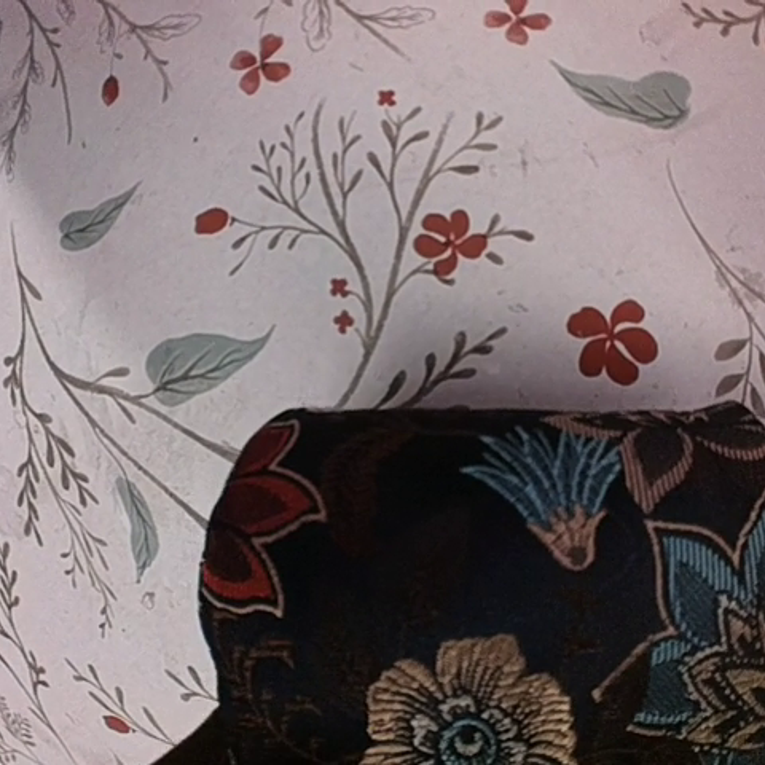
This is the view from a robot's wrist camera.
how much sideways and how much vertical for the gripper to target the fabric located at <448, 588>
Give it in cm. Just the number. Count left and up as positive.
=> [0.1, 4.5]
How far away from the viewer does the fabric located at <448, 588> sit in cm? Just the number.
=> 5.3
